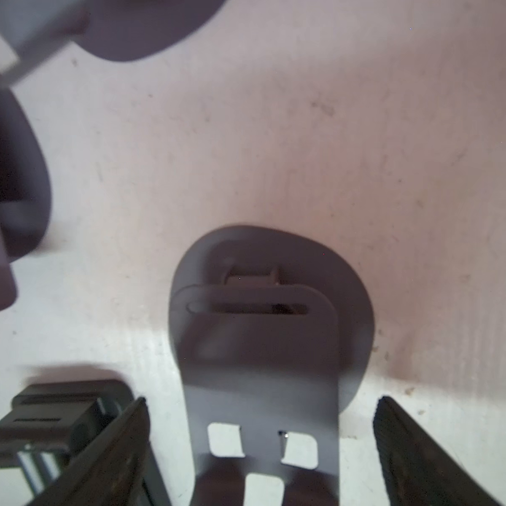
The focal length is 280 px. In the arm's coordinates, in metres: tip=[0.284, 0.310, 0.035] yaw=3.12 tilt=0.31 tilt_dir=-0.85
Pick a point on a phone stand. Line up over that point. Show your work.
Phone stand: at (255, 351)
Spot straight below the gripper: (272, 395)
Gap right in the image ≈ -0.005 m
Gap up in the image ≈ 0.017 m
Image right, in the arm's axes = (cos(yaw), sin(yaw)) = (cos(3.12), sin(3.12)) = (-1.000, 0.022)
Image up, in the arm's axes = (-sin(yaw), cos(yaw)) = (-0.022, -1.000)
Move = gap right · image right + gap up · image up = -0.005 · (-1.000, 0.022) + 0.017 · (-0.022, -1.000) = (0.005, -0.017) m
Goal = tip + move = (0.284, 0.310) + (0.005, -0.017) = (0.289, 0.293) m
Distance to move = √(0.005² + (-0.017)²) = 0.018 m
Already lined up (within 0.02 m)? 0.018 < 0.02, so yes
